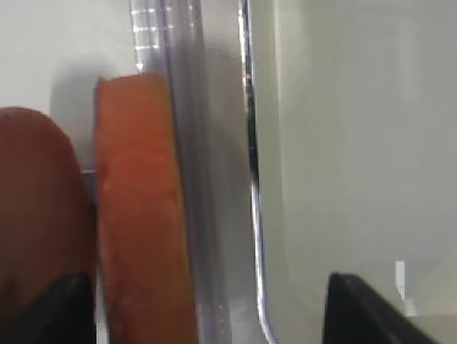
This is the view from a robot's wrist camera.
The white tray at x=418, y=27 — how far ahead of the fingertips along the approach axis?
Along where the gripper points, the separation between its tips and the white tray at x=418, y=27 is 81 mm.
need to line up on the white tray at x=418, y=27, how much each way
Relative to where the gripper currently aims, the white tray at x=418, y=27 lies 65 mm to the right and 41 mm up.
